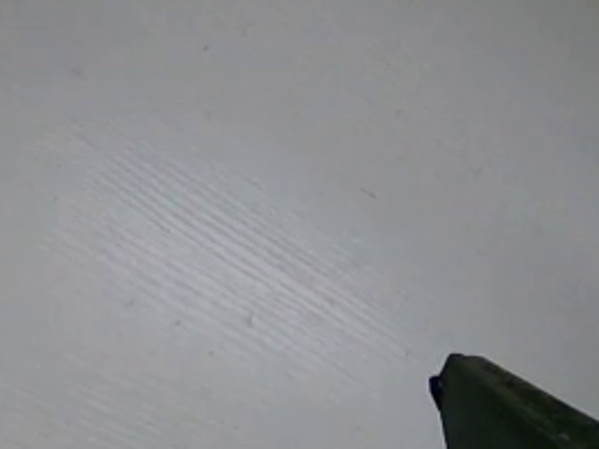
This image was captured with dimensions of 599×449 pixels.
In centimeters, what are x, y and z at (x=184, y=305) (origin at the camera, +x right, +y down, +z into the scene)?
(-5.1, 3.5, 38.7)

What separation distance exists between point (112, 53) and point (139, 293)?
103 millimetres

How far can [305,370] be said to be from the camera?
414 mm

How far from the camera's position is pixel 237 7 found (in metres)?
0.408

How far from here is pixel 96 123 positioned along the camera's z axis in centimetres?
37.3

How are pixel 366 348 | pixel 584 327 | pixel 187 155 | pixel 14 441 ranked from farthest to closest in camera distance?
1. pixel 584 327
2. pixel 366 348
3. pixel 187 155
4. pixel 14 441

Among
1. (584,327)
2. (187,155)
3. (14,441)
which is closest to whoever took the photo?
(14,441)

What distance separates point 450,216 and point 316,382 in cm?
11.1

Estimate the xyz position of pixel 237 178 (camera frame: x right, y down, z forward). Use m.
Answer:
(-0.029, -0.021, 0.403)

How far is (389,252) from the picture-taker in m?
0.440

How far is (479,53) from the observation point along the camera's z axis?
47.3cm

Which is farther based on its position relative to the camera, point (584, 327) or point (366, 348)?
point (584, 327)

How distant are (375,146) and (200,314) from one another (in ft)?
0.399

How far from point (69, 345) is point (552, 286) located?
263 millimetres

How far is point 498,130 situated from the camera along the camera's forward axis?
47.6 centimetres

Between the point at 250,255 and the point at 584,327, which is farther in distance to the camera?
the point at 584,327

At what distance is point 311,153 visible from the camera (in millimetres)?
422

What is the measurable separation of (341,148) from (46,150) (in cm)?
14.2

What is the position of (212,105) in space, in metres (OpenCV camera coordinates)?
(-0.040, -0.053, 0.399)

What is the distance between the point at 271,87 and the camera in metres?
0.414

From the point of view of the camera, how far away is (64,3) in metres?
0.369

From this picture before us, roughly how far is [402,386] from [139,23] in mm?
212

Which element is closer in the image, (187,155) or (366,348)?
(187,155)
